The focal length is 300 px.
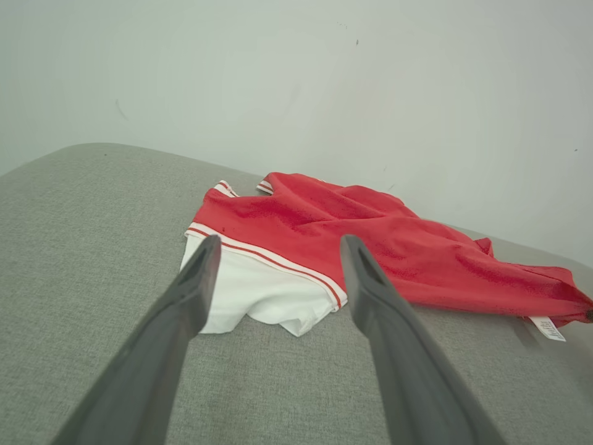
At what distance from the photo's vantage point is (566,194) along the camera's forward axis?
0.726m

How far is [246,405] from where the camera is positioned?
0.611ft

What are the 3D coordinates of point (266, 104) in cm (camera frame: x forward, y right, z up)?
(55.5, -5.5, 21.9)

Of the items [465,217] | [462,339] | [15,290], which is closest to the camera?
[15,290]

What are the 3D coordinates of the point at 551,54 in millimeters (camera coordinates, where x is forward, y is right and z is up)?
(566, 477, 313)

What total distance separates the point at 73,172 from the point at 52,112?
0.300m

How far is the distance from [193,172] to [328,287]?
25.7 cm

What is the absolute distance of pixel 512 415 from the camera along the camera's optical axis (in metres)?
0.240

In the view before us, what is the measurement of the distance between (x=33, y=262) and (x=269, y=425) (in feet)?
0.685

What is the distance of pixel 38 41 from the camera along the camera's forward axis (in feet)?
1.517

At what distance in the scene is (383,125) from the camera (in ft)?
1.968

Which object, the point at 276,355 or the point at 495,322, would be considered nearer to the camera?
the point at 276,355

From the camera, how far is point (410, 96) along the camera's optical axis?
577 mm

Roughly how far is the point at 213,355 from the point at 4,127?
0.658 meters

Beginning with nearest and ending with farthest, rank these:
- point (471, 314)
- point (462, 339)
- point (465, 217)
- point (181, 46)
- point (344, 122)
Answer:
point (462, 339)
point (471, 314)
point (181, 46)
point (344, 122)
point (465, 217)

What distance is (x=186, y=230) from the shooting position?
291mm

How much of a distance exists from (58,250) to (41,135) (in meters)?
0.475

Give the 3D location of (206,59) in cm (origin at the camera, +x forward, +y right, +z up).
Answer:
(50.8, -15.6, 28.5)

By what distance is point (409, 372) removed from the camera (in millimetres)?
63

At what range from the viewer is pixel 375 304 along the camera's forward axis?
3.10 inches

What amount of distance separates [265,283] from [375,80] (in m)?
0.466

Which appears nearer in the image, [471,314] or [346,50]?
[471,314]

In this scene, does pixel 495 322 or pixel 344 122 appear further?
pixel 344 122
